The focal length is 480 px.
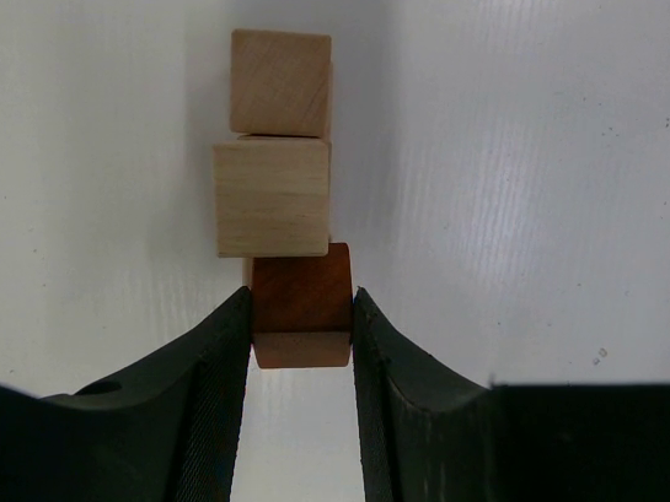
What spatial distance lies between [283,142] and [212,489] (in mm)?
80

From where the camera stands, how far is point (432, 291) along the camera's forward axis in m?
0.213

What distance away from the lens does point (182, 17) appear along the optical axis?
176 mm

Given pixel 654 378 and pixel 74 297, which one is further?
pixel 654 378

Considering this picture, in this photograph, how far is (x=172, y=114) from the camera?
7.26 inches

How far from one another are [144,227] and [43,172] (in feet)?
0.144

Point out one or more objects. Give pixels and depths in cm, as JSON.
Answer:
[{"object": "pale beige block", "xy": [273, 196], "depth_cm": 12.4}, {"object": "orange-brown block", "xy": [303, 279], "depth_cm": 14.0}]

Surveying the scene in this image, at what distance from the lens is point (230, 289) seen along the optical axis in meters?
0.205

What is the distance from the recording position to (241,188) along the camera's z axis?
0.123m

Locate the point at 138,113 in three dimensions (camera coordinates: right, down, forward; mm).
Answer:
(-76, -53, 183)

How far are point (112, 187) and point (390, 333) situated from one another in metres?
0.137

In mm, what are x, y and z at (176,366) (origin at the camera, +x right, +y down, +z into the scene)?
(-29, 21, 88)

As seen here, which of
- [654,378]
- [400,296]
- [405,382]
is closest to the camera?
[405,382]

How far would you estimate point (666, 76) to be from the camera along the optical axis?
19.9cm

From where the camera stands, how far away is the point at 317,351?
145 millimetres

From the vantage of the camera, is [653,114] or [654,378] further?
[654,378]

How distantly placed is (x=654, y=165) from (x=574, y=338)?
3.28 inches

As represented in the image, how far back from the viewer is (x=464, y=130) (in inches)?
7.75
